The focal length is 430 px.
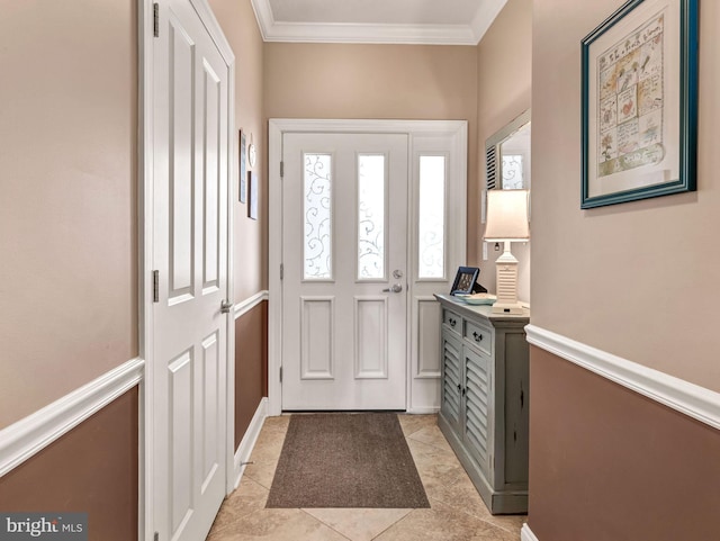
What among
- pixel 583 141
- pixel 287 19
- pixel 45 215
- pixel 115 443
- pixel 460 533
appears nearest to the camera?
pixel 45 215

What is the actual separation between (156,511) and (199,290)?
0.74m

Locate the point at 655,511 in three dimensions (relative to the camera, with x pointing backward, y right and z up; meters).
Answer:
(-1.05, 0.71, -0.58)

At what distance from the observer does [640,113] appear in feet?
3.52

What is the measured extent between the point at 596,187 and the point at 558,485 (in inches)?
39.5

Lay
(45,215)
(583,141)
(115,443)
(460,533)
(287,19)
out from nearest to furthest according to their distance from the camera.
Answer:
1. (45,215)
2. (115,443)
3. (583,141)
4. (460,533)
5. (287,19)

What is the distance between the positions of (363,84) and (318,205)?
0.93 meters

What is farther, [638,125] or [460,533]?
[460,533]

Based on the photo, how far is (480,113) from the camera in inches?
123

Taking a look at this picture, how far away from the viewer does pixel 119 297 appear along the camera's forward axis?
1079 millimetres

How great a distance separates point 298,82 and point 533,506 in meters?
2.92

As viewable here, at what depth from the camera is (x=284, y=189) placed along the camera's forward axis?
10.3 ft

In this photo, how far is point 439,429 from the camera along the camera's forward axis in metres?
2.93

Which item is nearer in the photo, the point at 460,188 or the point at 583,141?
the point at 583,141

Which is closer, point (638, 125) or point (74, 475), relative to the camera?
point (74, 475)

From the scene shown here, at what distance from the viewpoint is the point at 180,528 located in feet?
4.89

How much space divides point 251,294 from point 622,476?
2.13 metres

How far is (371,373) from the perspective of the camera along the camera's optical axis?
323 cm

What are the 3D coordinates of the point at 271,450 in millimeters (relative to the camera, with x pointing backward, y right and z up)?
(-2602, -528, -1077)

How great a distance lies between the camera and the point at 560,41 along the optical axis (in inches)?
58.1

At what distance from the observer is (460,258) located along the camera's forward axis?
3215 mm

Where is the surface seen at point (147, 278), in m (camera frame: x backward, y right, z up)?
(-1.20, -0.59, -0.02)

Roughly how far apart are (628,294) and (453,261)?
2091 millimetres
